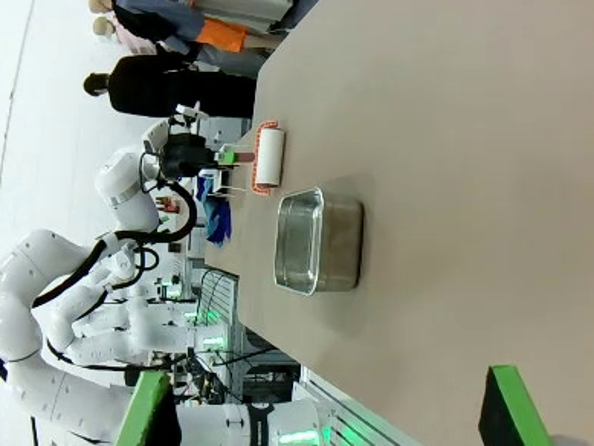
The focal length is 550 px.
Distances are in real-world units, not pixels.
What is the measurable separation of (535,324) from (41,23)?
605.7cm

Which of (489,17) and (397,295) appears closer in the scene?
(489,17)

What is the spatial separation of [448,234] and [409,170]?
10.0 cm

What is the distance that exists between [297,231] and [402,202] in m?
0.248

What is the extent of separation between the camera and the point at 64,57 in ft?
17.531

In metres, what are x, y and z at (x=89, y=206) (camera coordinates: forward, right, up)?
(5.514, -2.164, 0.172)

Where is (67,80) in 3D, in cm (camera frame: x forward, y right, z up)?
(537.1, -241.6, 149.1)

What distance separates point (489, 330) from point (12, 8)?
613.1 centimetres

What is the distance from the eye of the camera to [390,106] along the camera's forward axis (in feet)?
1.977

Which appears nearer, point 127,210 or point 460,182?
point 460,182

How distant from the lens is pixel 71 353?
2.196 m

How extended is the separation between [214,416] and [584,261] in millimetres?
867

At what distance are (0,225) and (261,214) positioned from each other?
4.970 meters

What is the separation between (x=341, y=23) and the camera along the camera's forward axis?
0.784 metres

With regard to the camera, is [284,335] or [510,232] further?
[284,335]

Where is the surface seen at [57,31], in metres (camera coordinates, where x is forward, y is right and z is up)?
(5.287, -2.564, 2.020)

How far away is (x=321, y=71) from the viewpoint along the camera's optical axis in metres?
0.843

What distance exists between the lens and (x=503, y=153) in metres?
0.410

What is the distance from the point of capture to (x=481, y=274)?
0.422 m

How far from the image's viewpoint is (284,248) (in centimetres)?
78.5

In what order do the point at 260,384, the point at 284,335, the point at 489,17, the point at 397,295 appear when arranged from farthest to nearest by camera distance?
the point at 260,384 > the point at 284,335 > the point at 397,295 > the point at 489,17

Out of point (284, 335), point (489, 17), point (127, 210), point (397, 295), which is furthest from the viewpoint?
point (127, 210)

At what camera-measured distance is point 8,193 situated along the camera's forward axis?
16.887ft
